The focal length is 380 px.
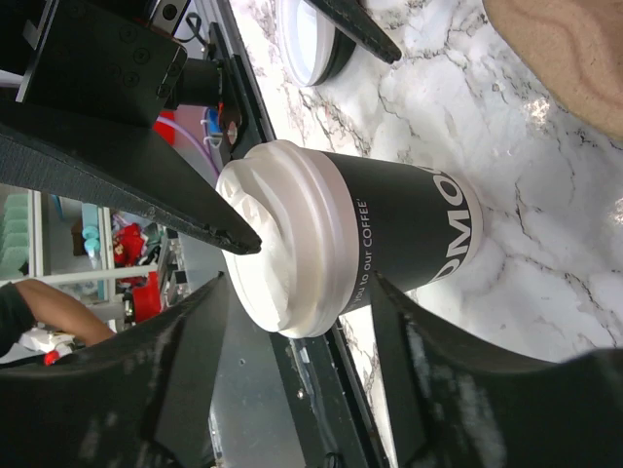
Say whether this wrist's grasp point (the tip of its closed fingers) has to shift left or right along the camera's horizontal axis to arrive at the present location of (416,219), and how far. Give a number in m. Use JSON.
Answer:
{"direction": "right", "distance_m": 0.052}

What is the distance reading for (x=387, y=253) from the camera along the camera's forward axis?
162 millimetres

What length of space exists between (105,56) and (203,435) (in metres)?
0.131

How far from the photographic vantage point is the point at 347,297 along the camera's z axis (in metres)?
0.155

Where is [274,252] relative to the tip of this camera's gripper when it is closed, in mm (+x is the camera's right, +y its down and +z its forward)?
(-10, -13, 1)

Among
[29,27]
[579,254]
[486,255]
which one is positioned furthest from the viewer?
[486,255]

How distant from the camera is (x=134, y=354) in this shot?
0.078 m

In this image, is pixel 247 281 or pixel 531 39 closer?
pixel 531 39

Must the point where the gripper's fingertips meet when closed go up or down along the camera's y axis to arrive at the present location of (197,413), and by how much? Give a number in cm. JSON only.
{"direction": "down", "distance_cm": 3.0}

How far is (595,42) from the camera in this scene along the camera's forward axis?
0.318ft

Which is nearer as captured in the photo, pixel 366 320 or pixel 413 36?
pixel 413 36

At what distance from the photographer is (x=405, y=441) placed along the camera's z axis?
0.093m

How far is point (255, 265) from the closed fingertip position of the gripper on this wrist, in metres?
0.027

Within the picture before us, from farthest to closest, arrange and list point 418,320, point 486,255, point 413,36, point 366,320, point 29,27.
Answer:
point 366,320, point 413,36, point 486,255, point 29,27, point 418,320

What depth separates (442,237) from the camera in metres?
0.184

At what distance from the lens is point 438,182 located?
19.6 cm

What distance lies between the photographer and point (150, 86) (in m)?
0.152

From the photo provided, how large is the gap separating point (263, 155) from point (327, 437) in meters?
0.315

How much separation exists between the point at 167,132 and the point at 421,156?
2.397 feet

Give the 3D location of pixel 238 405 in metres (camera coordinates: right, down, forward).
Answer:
(-0.121, 0.271, 0.610)

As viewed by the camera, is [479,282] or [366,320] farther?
[366,320]

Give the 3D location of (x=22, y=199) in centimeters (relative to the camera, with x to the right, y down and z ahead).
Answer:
(-157.0, -19.7, 203.5)

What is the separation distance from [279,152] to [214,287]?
0.061m

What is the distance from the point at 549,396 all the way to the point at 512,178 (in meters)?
0.174

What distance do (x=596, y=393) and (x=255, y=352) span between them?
1.709 ft

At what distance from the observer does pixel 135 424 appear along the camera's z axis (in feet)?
0.232

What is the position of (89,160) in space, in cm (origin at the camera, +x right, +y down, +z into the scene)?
(-6.9, -2.3, 11.6)
